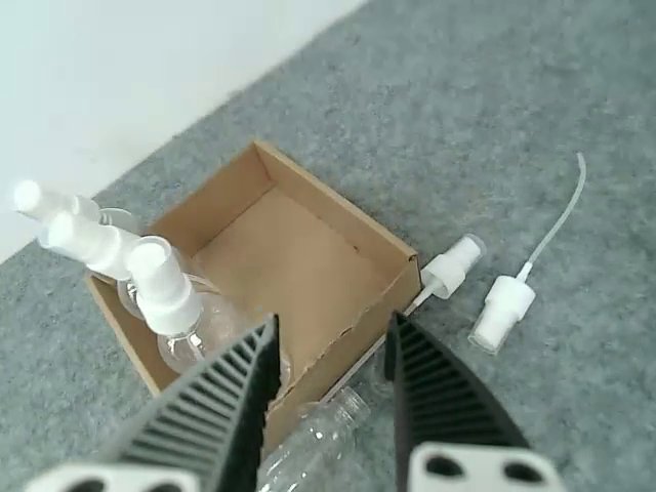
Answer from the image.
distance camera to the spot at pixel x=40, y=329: 44 cm
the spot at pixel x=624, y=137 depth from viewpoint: 35 cm
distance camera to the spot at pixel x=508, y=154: 37 cm
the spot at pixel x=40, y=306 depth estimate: 45 cm
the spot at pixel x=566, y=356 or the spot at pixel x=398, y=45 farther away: The spot at pixel x=398, y=45
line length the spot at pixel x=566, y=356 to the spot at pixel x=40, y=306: 45 cm
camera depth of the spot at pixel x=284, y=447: 28 cm
